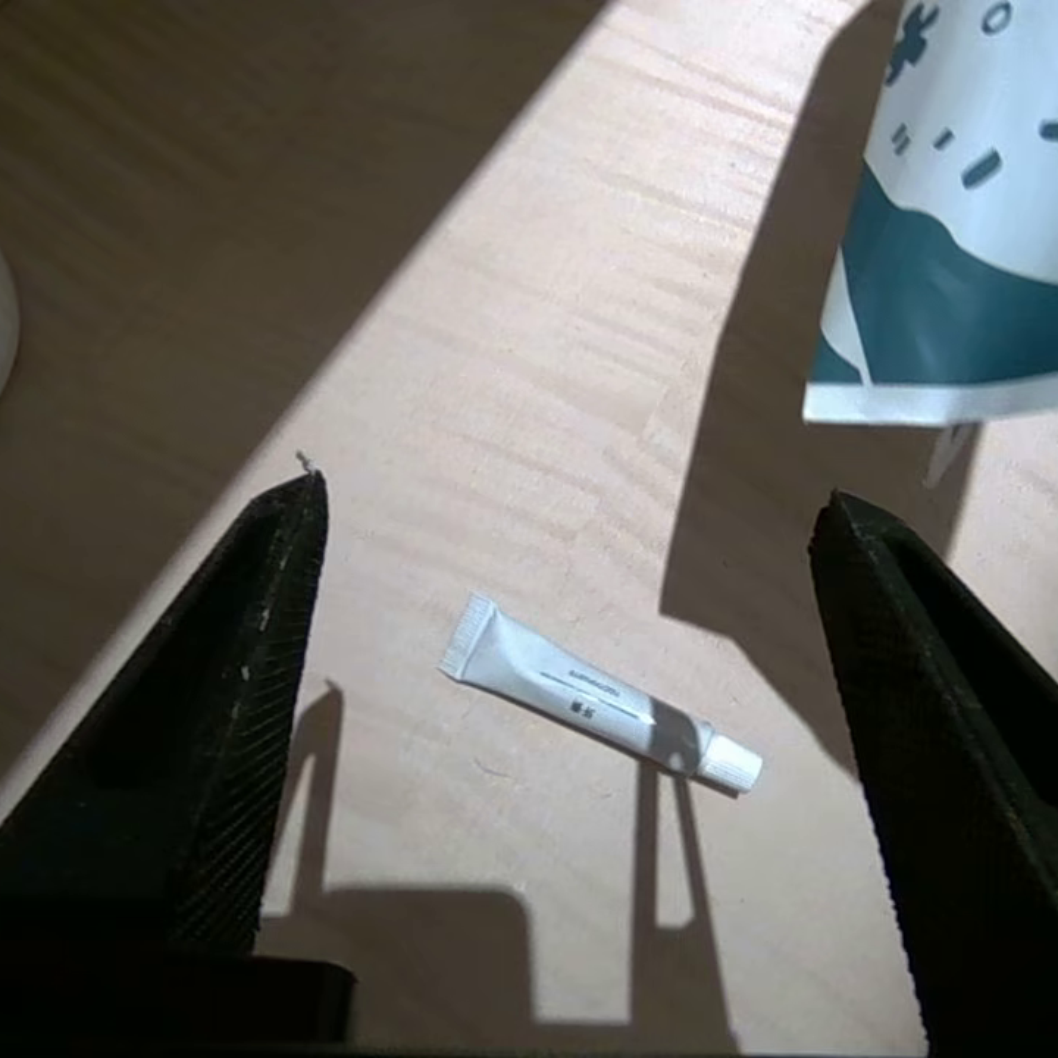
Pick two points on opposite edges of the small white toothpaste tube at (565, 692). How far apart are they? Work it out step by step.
Physical size ~ 7.2 cm
Opposite edges: (456, 630), (739, 791)
Apparent size = sqrt((739 - 456)**2 + (791 - 630)**2) = 326 px
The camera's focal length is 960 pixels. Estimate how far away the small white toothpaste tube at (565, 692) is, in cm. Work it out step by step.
Distance = focal length * physical size / apparent size = 960 * 7.2 / 326 = 21.2 cm
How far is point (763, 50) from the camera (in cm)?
29.2
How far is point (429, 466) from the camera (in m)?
0.237
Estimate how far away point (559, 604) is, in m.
0.227
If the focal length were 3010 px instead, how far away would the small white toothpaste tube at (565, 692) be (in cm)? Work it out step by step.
Distance = focal length * physical size / apparent size = 3010 * 7.2 / 326 = 66.5 cm
